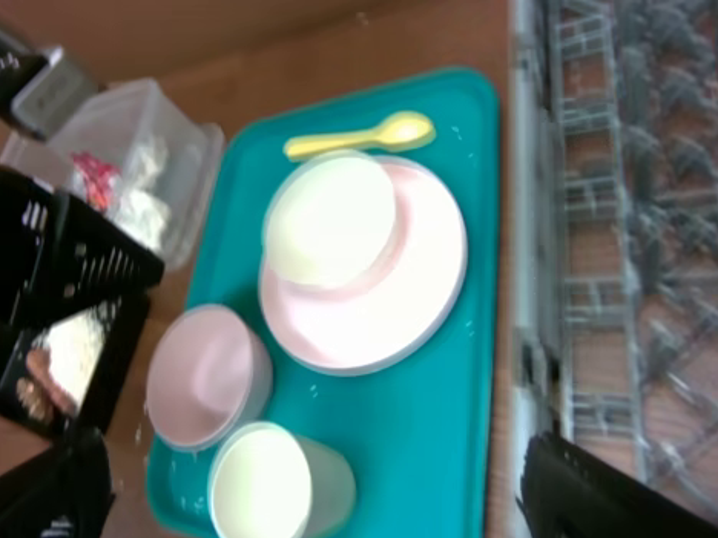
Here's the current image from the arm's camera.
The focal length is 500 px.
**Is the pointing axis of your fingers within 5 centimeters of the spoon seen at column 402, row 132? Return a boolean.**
False

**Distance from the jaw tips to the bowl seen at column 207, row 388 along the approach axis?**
Roughly 29.8 centimeters

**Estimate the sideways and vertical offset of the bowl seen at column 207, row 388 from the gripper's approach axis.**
Left by 10.0 centimeters, down by 21.3 centimeters

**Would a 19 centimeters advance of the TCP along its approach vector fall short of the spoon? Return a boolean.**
True

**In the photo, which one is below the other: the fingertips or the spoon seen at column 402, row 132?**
The fingertips

